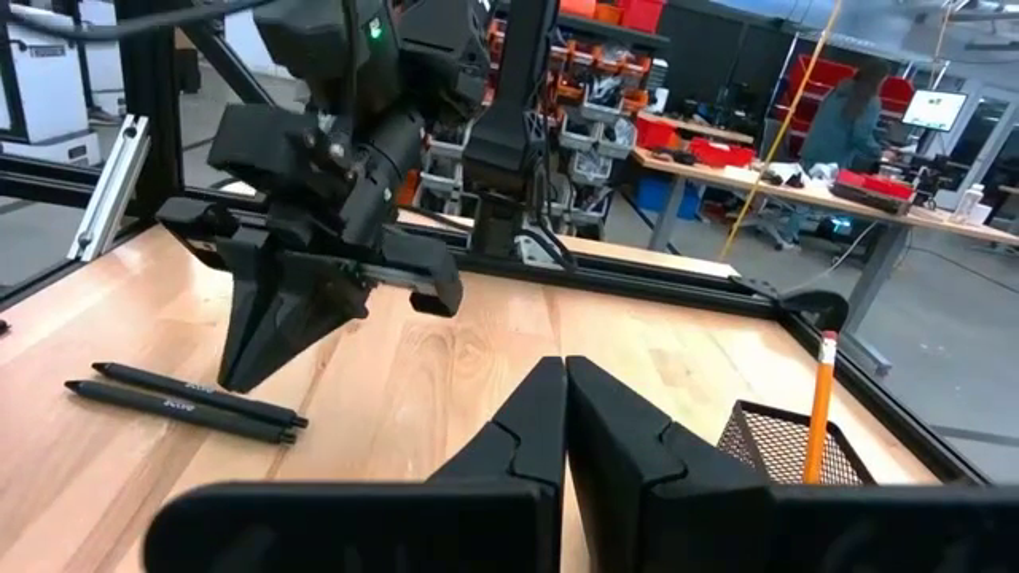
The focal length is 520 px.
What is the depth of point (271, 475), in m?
0.288
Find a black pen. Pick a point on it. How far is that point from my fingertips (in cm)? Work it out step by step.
Where the fingertips would meet: pixel (561, 376), depth ≈ 10.9 cm
Black pen: pixel (171, 408), depth ≈ 31.0 cm
Forward = object depth − fingertip depth = 31.0 − 10.9 = 20.1 cm
Right of the fingertips ≈ -21.7 cm
Down from the fingertips ≈ 5.4 cm
Straight-line distance = √(forward² + right² + down²) = √(20.1² + (-21.7)² + 5.4²) = 30.1 cm
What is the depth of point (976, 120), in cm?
400.7
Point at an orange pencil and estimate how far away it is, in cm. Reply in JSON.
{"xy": [825, 374], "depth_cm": 25.7}
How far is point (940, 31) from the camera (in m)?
3.956
